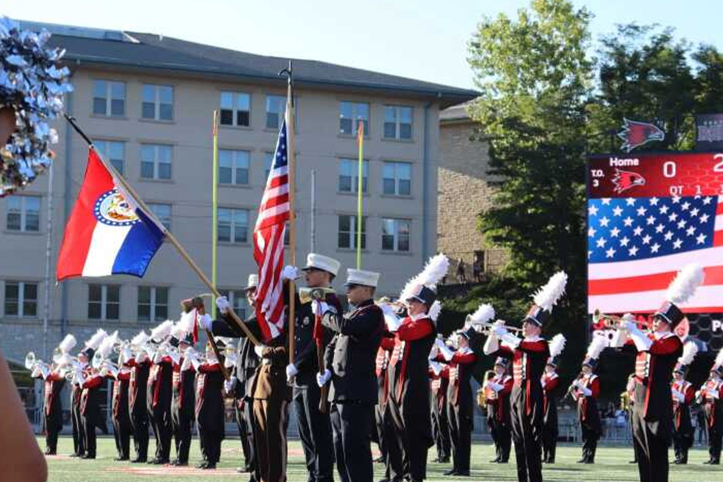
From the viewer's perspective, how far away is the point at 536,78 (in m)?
57.0

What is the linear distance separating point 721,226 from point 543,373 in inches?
707

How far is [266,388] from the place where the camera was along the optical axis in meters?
12.2

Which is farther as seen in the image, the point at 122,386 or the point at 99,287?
the point at 99,287

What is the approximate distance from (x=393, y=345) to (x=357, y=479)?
687 cm

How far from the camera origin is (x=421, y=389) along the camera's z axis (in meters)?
14.9

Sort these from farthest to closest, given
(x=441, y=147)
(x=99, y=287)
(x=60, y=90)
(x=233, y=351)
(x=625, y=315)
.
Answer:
(x=441, y=147)
(x=99, y=287)
(x=233, y=351)
(x=625, y=315)
(x=60, y=90)

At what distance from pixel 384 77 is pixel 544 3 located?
7.12 m

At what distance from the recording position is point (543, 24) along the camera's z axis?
56.7 m

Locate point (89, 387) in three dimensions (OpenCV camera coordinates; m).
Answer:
(-4.35, 2.34, 23.75)

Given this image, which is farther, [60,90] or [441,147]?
[441,147]

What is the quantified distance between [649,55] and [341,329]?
1740 inches

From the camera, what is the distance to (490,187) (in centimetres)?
6548

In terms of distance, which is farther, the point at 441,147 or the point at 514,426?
the point at 441,147

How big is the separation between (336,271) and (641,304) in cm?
2015

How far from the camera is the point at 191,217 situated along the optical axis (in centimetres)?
5459

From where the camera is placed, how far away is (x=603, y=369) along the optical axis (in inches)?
1916

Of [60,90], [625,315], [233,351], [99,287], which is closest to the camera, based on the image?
[60,90]

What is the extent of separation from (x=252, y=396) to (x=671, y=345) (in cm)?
367

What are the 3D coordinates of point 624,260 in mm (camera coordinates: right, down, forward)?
(5660, 427, 31895)

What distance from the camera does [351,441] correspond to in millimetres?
11215

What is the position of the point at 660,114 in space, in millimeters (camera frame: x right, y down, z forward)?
(10417, -4417, 51803)

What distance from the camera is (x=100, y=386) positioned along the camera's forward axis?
25089 mm
